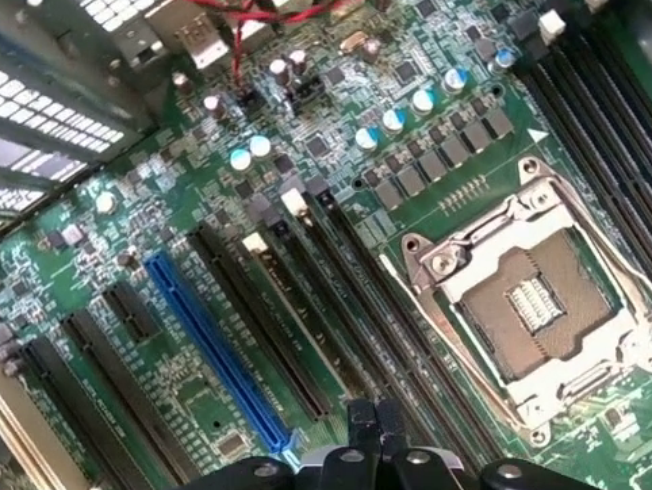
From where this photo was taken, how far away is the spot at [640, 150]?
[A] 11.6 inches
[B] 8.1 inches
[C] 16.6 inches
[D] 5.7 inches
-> B
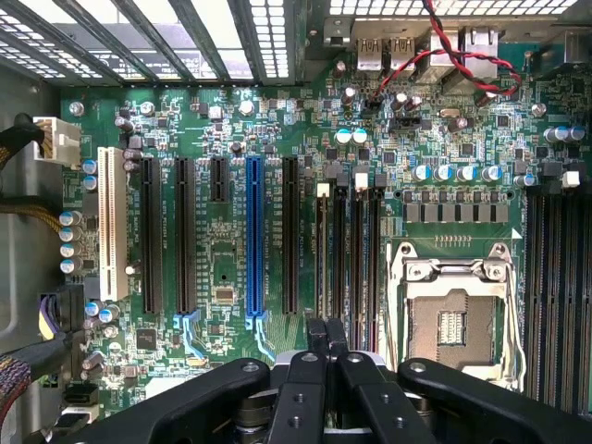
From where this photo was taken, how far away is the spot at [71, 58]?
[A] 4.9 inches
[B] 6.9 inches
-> B
